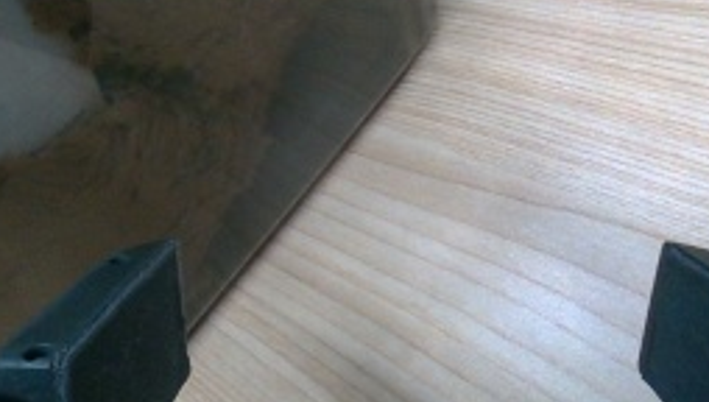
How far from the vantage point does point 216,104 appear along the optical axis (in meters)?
0.144

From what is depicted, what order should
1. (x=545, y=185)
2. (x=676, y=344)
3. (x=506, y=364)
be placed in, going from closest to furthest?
(x=676, y=344) → (x=506, y=364) → (x=545, y=185)

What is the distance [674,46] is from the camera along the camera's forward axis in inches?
6.89

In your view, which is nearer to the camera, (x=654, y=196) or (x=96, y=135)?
(x=96, y=135)

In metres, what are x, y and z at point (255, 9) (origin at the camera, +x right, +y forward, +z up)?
(-0.021, 0.134, 0.041)

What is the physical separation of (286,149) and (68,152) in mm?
74

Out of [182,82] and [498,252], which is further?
[498,252]

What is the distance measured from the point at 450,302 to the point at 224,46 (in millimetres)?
81

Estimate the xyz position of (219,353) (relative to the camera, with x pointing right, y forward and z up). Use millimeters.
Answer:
(-37, 164, -42)

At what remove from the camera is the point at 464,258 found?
157mm

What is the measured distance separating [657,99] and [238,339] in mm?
131

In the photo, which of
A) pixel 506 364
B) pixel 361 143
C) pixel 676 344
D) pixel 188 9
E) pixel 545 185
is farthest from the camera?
pixel 361 143

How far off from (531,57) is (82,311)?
157 mm

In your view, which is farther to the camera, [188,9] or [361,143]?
[361,143]

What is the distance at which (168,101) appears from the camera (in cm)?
11.9

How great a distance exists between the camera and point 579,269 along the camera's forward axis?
0.146 m

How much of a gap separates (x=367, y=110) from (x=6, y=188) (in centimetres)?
11.6

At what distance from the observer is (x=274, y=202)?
0.174m

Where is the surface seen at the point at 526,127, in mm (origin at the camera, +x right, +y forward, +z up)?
(49, 175, 21)

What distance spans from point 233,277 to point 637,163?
11.4 centimetres

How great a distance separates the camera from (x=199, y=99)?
0.438 ft

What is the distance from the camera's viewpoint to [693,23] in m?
0.177

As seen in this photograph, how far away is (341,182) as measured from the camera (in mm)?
185
